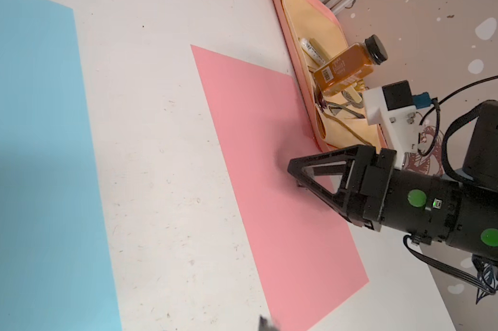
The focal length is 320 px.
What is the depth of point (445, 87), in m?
0.616
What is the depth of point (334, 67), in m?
0.519
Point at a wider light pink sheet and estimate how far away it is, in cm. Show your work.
Pixel: (302, 247)
Edges: (240, 60), (325, 315)
Apparent size = √((325 - 240)² + (315 - 60)²) = 269 px
Real size ≈ 29.4 cm
Distance = focal length · real size / apparent size = 320 · 29.4 / 269 = 35.0 cm
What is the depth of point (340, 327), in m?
0.345
